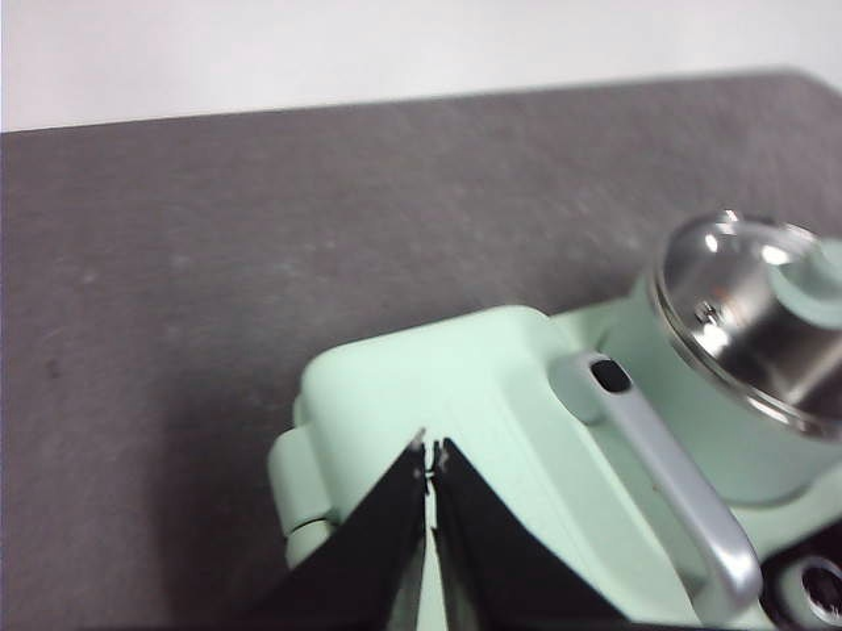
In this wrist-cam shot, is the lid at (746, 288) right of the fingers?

Yes

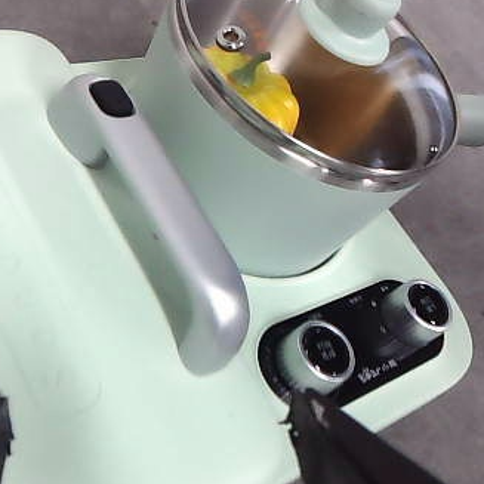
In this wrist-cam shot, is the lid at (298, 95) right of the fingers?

Yes

